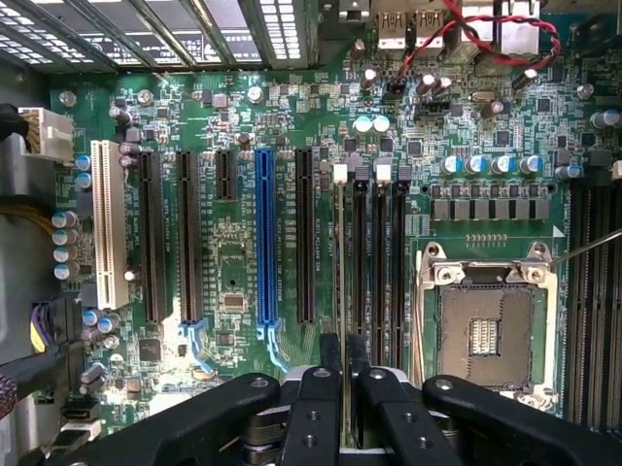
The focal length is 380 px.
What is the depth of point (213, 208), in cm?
20.3
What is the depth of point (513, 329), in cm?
20.2
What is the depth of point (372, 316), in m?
0.202
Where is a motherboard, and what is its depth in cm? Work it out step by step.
Position in the image: (262, 211)
Opposite edges: (64, 247), (570, 225)
Size in pixels = sqrt((570 - 64)^2 + (247 - 225)^2) = 506 px
True size: about 26.6 cm
Depth = focal length * true size / size in pixels = 380 * 26.6 / 506 = 20.0 cm
